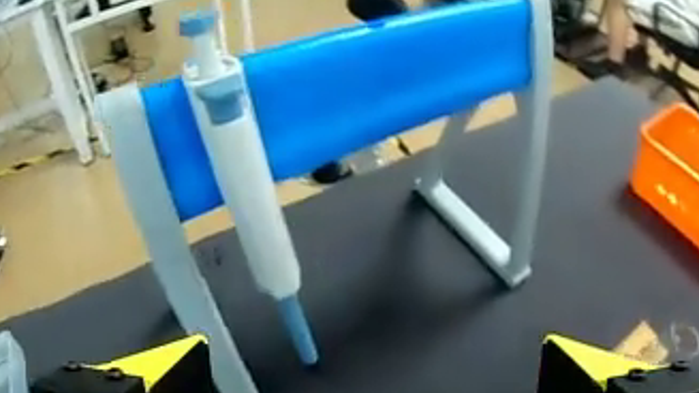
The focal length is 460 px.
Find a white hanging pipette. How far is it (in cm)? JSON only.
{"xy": [240, 180], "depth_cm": 19.3}
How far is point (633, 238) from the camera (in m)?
0.481
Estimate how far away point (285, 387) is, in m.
0.350
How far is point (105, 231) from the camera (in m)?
1.400
